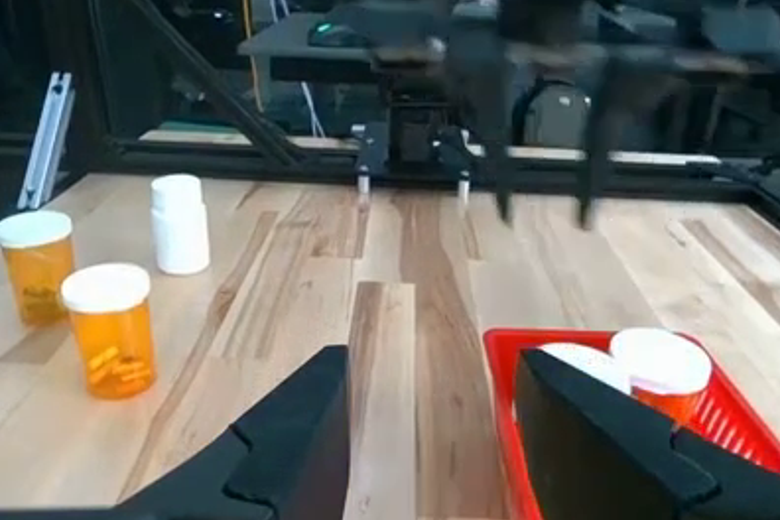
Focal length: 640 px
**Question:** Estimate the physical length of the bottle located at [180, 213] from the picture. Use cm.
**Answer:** I make the bottle located at [180, 213] about 8 cm.

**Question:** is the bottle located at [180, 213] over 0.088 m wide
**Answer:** no

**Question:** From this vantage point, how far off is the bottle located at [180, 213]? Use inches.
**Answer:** 19 in from the camera.

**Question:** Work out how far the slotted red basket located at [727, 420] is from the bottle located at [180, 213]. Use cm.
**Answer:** About 38 cm, straight-line.

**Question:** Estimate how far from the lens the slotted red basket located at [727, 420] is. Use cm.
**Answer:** About 29 cm from the camera.

